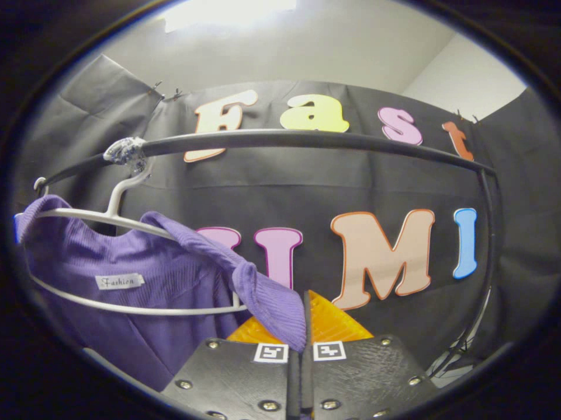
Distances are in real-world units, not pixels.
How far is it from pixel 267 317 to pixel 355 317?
460 millimetres

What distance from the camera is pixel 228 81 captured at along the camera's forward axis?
0.80 metres

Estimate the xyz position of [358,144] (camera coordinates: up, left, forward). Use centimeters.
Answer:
(7.0, -7.1, 15.4)

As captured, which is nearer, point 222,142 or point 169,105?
point 222,142

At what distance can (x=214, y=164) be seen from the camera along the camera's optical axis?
54.3cm

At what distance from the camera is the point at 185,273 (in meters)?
0.16

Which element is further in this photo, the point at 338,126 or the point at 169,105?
the point at 169,105

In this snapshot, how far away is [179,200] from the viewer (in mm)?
520

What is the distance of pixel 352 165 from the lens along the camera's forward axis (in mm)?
501

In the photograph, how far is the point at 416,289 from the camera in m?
0.41

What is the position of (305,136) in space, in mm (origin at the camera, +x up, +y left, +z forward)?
(73, -21, 149)

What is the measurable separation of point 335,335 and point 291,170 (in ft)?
1.58

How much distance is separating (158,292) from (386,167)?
618mm

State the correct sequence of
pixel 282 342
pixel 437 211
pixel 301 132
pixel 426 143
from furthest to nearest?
1. pixel 426 143
2. pixel 437 211
3. pixel 301 132
4. pixel 282 342

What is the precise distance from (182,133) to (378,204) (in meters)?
0.75

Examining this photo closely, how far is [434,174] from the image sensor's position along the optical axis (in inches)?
18.91

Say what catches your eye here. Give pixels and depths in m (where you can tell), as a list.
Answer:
- purple knit garment [155,275]: 0.140 m
- black rail [301,138]: 0.151 m
- white hanger [97,216]

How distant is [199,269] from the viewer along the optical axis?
170 mm
